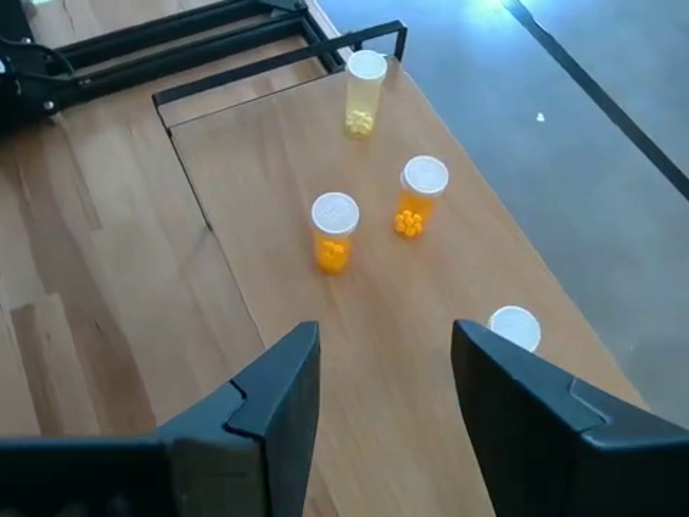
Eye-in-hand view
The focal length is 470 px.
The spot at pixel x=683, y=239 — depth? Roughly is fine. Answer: 59 inches
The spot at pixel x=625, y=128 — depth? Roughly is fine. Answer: 66 inches
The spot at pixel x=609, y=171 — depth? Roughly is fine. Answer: 63 inches
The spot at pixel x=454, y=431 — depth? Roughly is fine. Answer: 11 inches
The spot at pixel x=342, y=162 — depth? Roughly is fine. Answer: 14 inches
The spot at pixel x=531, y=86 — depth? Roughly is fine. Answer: 68 inches
